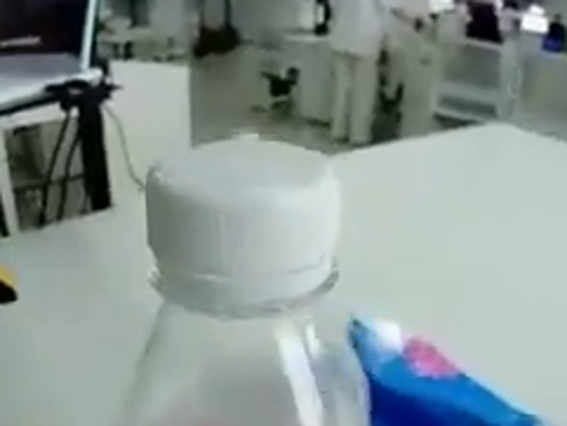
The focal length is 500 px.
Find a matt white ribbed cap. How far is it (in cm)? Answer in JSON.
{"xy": [241, 213], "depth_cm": 7.1}
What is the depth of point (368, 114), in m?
3.516
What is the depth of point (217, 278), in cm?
7.5
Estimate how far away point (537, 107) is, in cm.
220.2
